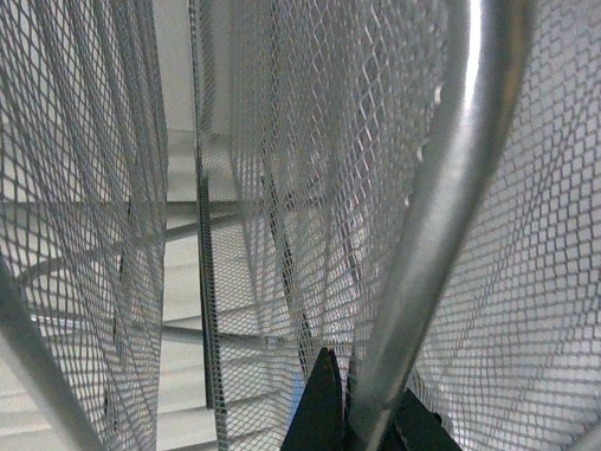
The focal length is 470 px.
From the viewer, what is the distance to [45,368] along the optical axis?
0.075 metres

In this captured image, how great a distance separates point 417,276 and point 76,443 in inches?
2.81

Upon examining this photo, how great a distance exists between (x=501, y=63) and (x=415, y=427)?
5.6 centimetres

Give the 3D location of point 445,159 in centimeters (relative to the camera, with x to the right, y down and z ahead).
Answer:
(2.2, -1.0, 7.1)

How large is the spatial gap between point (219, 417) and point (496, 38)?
0.745ft

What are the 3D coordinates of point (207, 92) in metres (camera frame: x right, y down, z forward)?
(-0.074, -0.105, 0.379)

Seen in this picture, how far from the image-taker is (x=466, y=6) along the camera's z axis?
0.071m

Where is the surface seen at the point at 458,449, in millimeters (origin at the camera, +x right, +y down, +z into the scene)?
(23, 33, 68)

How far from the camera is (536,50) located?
12.7 centimetres

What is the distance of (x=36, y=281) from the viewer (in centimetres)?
8.2

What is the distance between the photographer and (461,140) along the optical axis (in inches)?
2.78

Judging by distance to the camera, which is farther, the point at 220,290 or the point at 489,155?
the point at 220,290

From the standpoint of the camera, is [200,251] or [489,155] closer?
[489,155]

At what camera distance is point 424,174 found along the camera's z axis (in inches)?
2.85

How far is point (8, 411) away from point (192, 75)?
48.2 centimetres

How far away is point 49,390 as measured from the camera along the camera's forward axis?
7.6cm

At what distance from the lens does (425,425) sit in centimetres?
7.1

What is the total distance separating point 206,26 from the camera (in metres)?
0.347
